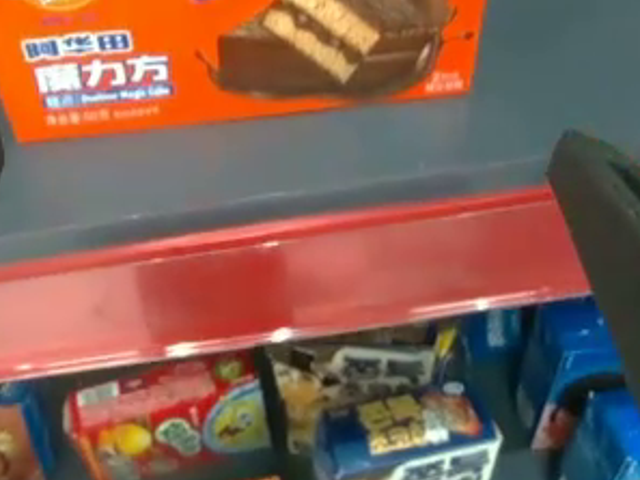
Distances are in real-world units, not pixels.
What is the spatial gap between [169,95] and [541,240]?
138 millimetres

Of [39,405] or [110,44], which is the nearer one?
[110,44]

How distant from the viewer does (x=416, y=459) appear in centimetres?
45.0

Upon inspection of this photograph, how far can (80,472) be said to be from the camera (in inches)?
23.32

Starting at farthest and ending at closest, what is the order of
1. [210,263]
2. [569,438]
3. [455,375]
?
[569,438]
[455,375]
[210,263]

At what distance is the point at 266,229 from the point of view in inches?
9.04

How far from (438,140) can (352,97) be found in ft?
0.119

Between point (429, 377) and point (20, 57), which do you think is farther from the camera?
point (429, 377)

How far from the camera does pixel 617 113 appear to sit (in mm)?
266

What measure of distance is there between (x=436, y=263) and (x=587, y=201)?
4.86 inches

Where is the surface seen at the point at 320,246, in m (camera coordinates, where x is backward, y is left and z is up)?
(-0.233, 0.001, -0.002)

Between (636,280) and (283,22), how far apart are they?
0.534ft

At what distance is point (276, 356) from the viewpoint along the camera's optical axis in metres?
0.522

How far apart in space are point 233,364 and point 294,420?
6.8 centimetres

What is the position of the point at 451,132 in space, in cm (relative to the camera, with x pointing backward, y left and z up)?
(-25.7, -4.6, 3.9)

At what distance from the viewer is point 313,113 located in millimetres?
266

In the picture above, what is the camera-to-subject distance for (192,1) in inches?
8.87

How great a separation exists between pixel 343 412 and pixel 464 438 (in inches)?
2.93

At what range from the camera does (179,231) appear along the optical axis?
23.0 centimetres

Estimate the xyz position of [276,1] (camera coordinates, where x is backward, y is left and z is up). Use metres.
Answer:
(-0.231, 0.014, 0.080)

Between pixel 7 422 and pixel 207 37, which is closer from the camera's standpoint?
pixel 207 37

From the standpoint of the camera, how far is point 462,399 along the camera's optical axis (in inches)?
18.85

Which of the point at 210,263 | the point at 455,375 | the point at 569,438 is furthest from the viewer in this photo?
the point at 569,438
